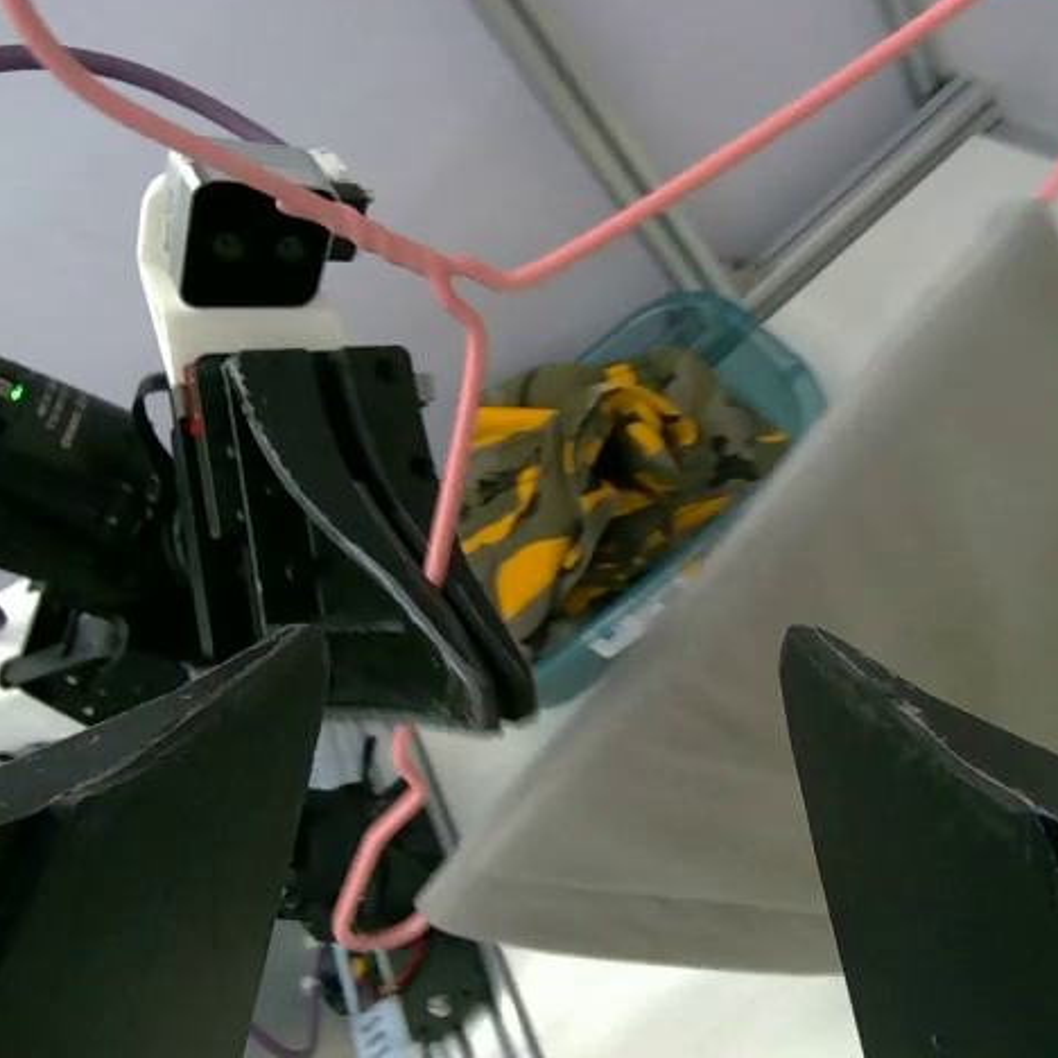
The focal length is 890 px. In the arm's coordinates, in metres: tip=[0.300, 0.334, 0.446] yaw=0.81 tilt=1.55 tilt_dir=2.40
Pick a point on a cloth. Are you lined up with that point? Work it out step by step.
Cloth: at (973, 525)
Where the gripper would land, going straight down: (1004, 1020)
Gap right in the image ≈ 0.066 m (measured in the arm's xy plane; from this camera angle, the point appears left of the landing spot)
Gap up in the image ≈ 0.086 m
Image right, in the arm's axes = (cos(yaw), sin(yaw)) = (cos(0.81), sin(0.81)) = (0.689, 0.724)
Image up, in the arm's axes = (-sin(yaw), cos(yaw)) = (-0.724, 0.689)
Move = gap right * image right + gap up * image up = 0.066 * (0.689, 0.724) + 0.086 * (-0.724, 0.689) = (-0.017, 0.107) m
New position = tip + move = (0.300, 0.334) + (-0.017, 0.107) = (0.283, 0.441) m
Length of the move = sqrt((-0.017)^2 + 0.107^2) = 0.108 m
Lined up (within 0.02 m)? 0.108 >= 0.02, so no
